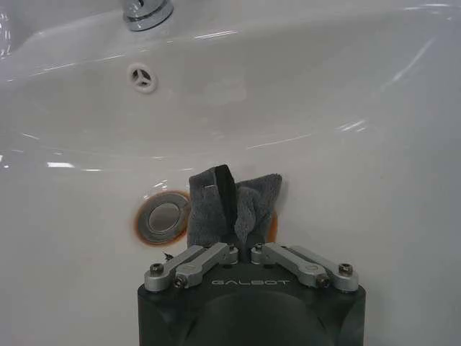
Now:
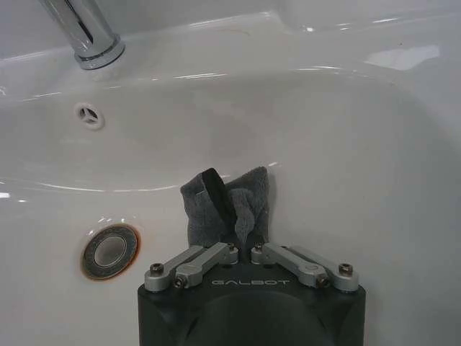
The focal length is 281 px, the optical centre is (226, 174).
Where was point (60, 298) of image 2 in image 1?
[120, 262]
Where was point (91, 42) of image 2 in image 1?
[142, 3]
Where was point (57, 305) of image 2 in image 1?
[118, 269]
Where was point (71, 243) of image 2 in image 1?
[124, 210]
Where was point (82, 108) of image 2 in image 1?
[135, 69]
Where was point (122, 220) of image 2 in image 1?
[174, 186]
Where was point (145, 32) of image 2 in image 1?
out of view
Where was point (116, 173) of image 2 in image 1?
[166, 138]
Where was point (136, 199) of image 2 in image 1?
[186, 164]
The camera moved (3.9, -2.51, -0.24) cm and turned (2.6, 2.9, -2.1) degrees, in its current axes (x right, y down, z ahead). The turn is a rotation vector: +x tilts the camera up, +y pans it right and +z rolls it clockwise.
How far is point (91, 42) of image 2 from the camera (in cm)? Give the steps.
In image 1: (142, 3)
Lens distortion: small
Corrected for the turn = (142, 3) rotated by (-2.6, -2.9, 2.1) degrees = (135, 14)
Shift in x = 135 - 91 = 44 px
Pixels from centre = 135 - 226 = -91 px
Depth = (focal length * move right - pixels from centre * move ahead) / shift = (281 * 3.9 - (-91) * (-0.24)) / 44 = (1095.9 - 21.84) / 44 = 1074.06 / 44 = 24.4 cm
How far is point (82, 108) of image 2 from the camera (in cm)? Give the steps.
In image 1: (135, 69)
Lens distortion: small
Corrected for the turn = (135, 69) rotated by (-2.6, -2.9, 2.1) degrees = (124, 78)
Shift in x = 124 - 82 = 42 px
Pixels from centre = 124 - 226 = -102 px
Depth = (focal length * move right - pixels from centre * move ahead) / shift = (281 * 3.9 - (-102) * (-0.24)) / 42 = (1095.9 - 24.48) / 42 = 1071.42 / 42 = 25.5 cm
